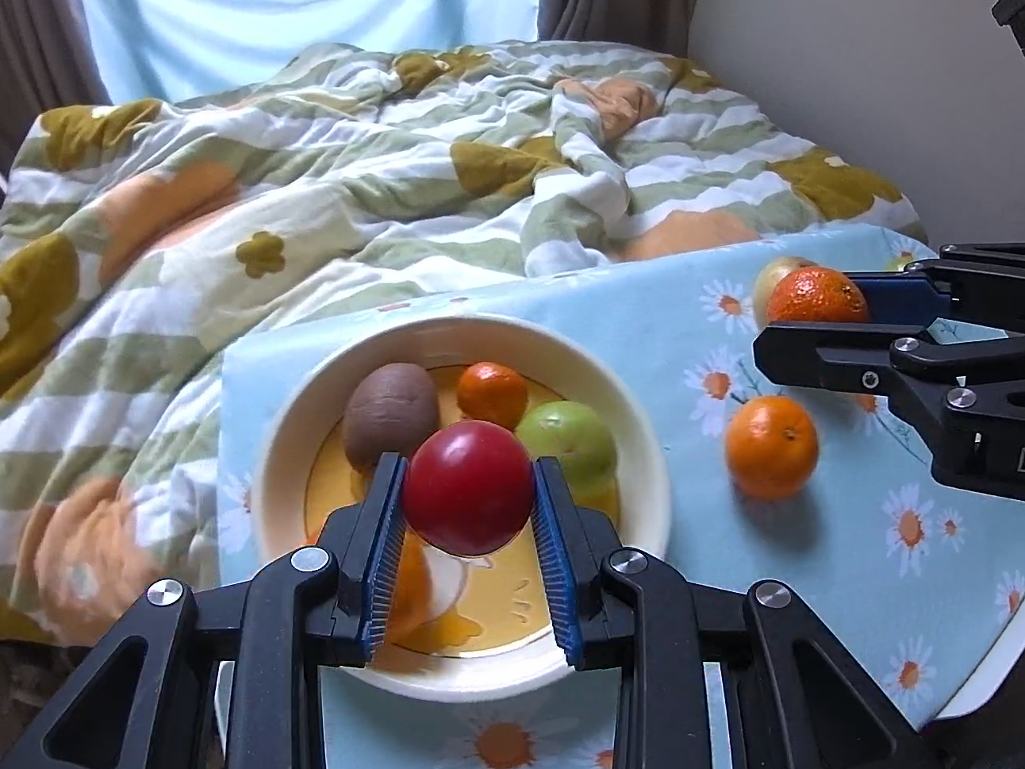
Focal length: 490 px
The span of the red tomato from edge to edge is 31 mm.
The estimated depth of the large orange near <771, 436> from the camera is 216 mm.
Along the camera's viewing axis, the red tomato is 104 mm out.
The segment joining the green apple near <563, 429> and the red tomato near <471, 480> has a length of 116 mm.
